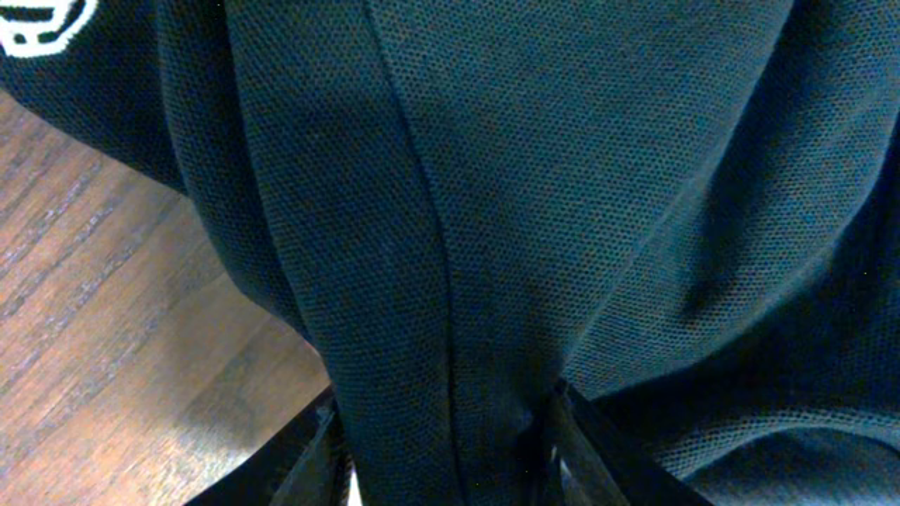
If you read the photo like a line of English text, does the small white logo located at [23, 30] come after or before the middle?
before
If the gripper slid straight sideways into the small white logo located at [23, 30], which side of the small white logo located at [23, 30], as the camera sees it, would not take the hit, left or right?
left
